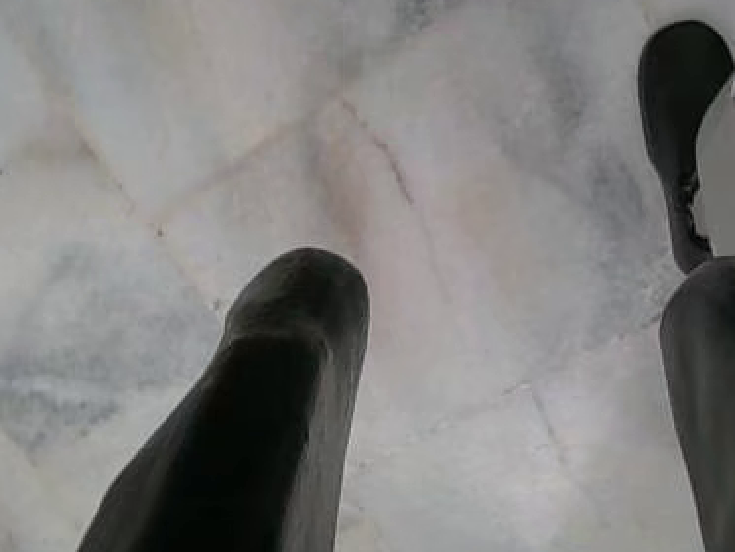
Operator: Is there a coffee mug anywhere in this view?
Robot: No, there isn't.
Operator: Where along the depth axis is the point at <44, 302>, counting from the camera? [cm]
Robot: 71.2 cm
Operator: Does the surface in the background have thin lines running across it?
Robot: Yes, it does.
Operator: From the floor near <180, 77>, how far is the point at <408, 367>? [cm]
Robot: 29.2 cm
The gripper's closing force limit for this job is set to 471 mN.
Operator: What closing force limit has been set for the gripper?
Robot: 471 mN
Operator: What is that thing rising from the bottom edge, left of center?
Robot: A dark, rounded-tip finger, probably the gripper's.
